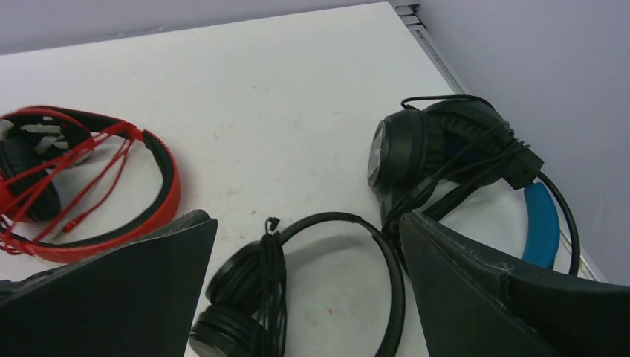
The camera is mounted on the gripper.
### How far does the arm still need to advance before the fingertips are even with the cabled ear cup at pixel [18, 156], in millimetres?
125 mm in the pointing direction.

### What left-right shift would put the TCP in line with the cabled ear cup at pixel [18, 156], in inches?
Approximately 10.7 in to the left.

